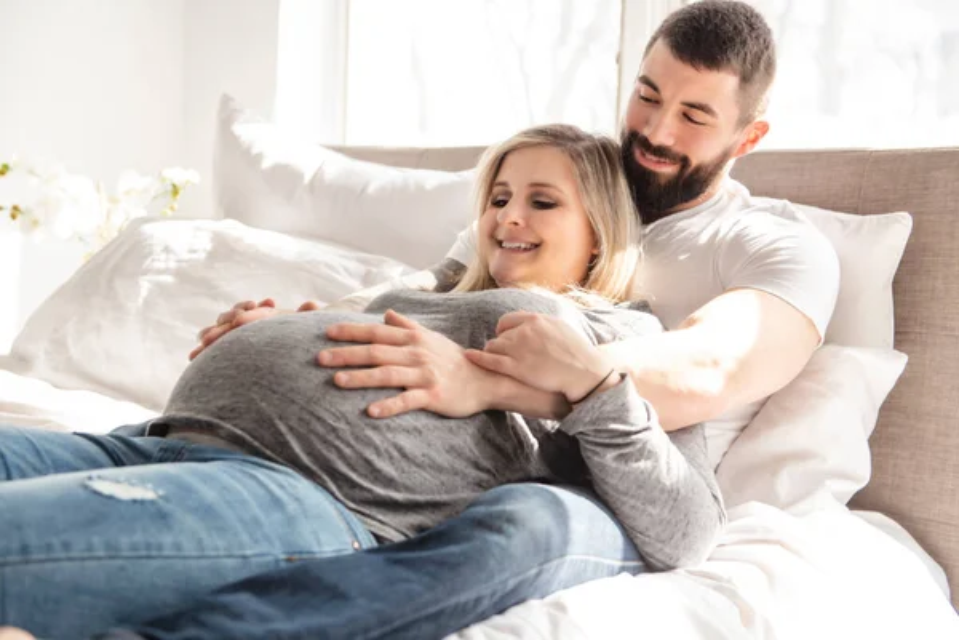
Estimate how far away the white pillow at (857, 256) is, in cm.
177.8
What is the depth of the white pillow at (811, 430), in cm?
167.7
